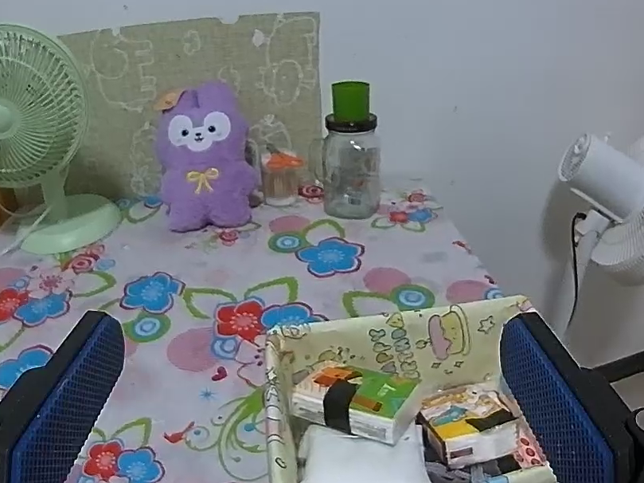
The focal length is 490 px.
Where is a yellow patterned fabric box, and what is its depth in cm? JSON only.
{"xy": [440, 349], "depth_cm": 34.3}
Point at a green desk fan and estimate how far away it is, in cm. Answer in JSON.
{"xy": [6, 86], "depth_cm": 50.2}
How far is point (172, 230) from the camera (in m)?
0.681
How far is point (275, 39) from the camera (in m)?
0.740
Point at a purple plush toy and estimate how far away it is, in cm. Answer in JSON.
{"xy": [201, 133], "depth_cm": 68.5}
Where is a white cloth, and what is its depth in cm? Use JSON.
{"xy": [347, 471], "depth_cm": 24.0}
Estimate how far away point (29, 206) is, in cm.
77.5
